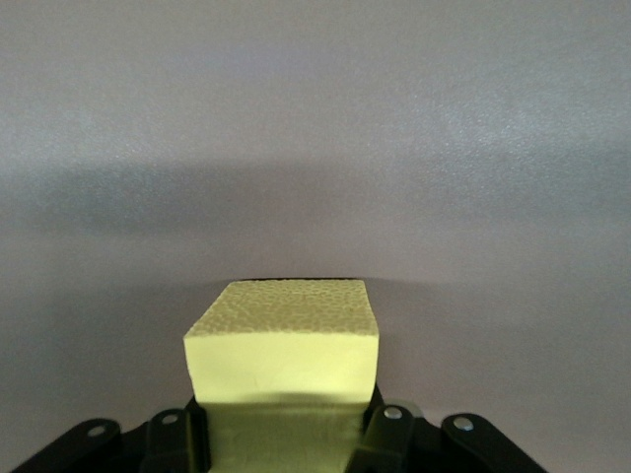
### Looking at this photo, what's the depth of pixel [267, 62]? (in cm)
15.5 cm.

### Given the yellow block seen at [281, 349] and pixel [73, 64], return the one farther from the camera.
Pixel [73, 64] is more distant.

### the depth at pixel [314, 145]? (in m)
I'd estimate 0.160 m.

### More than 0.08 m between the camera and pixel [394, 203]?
Yes.

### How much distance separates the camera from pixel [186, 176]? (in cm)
Roughly 16.4 cm.

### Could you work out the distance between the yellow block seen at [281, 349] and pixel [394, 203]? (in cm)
Around 8.1 cm.

